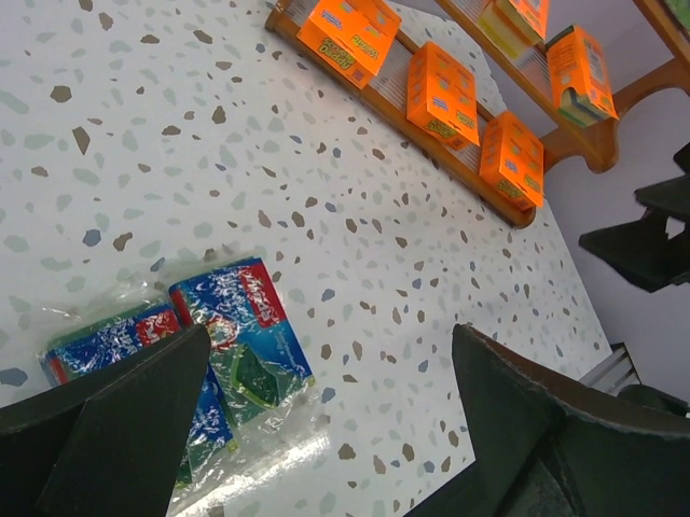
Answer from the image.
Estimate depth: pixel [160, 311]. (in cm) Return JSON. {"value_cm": 29.0}
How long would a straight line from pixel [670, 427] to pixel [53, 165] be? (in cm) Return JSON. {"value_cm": 41.5}
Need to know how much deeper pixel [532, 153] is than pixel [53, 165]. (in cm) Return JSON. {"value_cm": 35.1}
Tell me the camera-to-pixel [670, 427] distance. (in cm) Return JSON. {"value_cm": 5.9}
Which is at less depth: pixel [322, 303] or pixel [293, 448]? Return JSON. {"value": "pixel [293, 448]"}
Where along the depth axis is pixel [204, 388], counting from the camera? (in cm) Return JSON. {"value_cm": 28.9}
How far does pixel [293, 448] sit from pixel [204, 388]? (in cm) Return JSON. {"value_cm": 12.8}
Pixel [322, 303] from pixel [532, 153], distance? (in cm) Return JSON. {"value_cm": 46.7}
